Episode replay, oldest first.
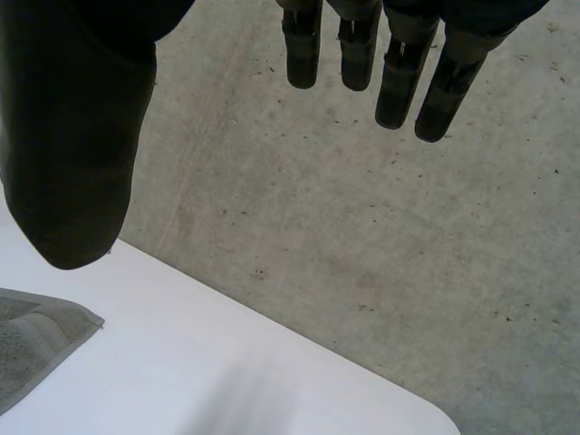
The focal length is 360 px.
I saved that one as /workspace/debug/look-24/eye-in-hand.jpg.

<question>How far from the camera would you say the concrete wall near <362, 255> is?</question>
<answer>roughly 65.0 cm</answer>
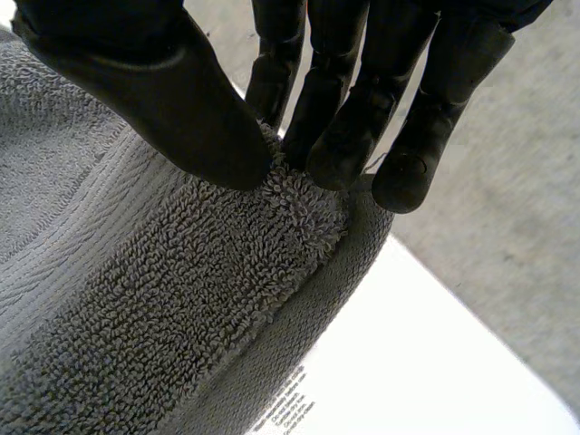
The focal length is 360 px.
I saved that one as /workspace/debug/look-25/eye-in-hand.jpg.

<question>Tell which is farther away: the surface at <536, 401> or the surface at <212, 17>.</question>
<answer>the surface at <212, 17></answer>
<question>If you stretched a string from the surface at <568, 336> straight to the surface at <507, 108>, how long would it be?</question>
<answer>roughly 35.0 cm</answer>
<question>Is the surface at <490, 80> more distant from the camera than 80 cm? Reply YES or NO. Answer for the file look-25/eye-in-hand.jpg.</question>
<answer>NO</answer>
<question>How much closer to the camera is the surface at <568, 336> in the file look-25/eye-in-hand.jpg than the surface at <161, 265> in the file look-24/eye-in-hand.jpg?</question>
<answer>18.1 cm</answer>
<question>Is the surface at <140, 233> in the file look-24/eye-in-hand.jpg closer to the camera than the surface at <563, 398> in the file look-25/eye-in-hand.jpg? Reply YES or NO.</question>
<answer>NO</answer>
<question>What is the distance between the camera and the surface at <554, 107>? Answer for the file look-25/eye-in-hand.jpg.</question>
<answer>roughly 48.6 cm</answer>
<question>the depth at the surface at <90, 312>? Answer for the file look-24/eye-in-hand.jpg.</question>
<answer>roughly 48.8 cm</answer>
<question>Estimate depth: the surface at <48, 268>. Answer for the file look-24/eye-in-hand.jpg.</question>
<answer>roughly 54.2 cm</answer>
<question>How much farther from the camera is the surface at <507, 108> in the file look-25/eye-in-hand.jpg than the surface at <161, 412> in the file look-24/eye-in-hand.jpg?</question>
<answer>11.9 cm</answer>
